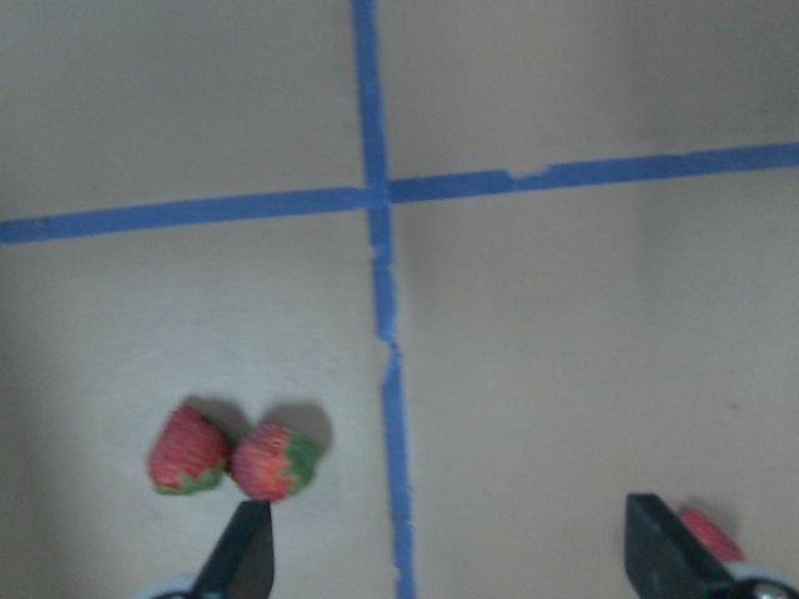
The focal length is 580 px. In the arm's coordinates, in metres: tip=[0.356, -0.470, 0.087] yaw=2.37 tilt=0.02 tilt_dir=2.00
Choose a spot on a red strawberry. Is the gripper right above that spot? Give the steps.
Red strawberry: at (187, 461)
Spot straight below the gripper: (427, 409)
Error right in the picture: about -0.096 m
Error up in the picture: about -0.010 m
Picture right, in the arm's axes = (cos(yaw), sin(yaw)) = (cos(2.37), sin(2.37)) = (-0.717, 0.697)
Picture up, in the arm's axes = (-sin(yaw), cos(yaw)) = (-0.697, -0.717)
Move = error right * picture right + error up * picture up = -0.096 * (-0.717, 0.697) + (-0.010) * (-0.697, -0.717) = (0.076, -0.060) m
Target = tip + move = (0.356, -0.470) + (0.076, -0.060) = (0.432, -0.530) m
Length of the move = sqrt(0.076^2 + (-0.060)^2) = 0.097 m
Lined up (within 0.02 m)? 0.097 >= 0.02, so no
